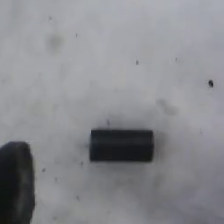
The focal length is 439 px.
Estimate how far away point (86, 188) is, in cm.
24.0
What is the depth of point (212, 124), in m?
0.252
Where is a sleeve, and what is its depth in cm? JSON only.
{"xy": [122, 145], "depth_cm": 23.1}
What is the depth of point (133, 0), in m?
0.249
